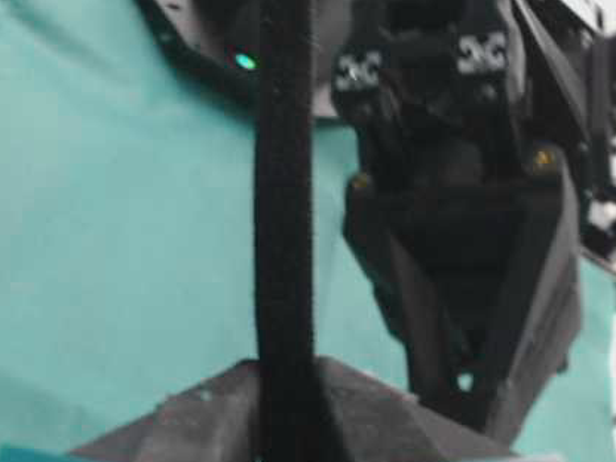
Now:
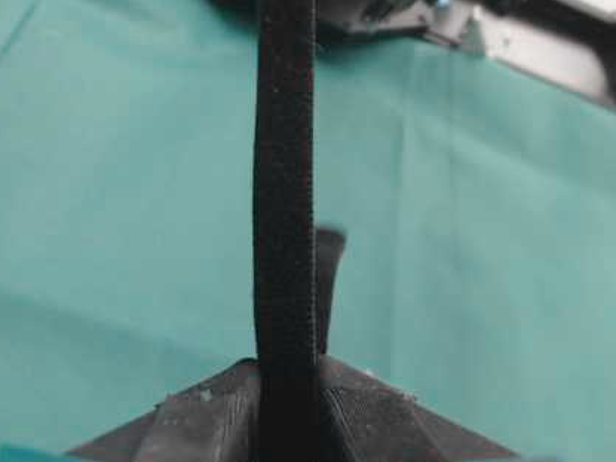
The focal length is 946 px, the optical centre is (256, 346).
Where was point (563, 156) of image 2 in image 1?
hidden
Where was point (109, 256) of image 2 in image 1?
[31, 311]
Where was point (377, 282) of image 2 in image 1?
hidden
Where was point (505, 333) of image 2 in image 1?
hidden
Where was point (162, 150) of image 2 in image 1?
[100, 207]
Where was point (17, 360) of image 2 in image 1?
out of view
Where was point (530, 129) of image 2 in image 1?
hidden
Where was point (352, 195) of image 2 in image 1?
hidden
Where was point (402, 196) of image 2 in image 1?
[331, 286]
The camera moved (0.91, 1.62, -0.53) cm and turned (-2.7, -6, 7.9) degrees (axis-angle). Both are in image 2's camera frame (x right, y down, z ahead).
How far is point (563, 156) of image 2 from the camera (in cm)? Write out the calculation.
In image 1: hidden, so can't triangulate
Depth: about 63.1 cm
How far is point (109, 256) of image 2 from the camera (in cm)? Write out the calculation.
In image 1: (31, 311)
Lens distortion: small
Without the rotation = (31, 311) rotated by (2.7, 6, -7.9) degrees = (127, 291)
Disparity in y = 291 - 256 = 35 px
Pixels from centre = 291 - 346 = -55 px
Depth = (focal length * move down - pixels from centre * move ahead) / disparity = (946 * 1.62 - (-55) * (-0.53)) / 35 = (1532.52 - 29.15) / 35 = 1503.37 / 35 = 43.0 cm
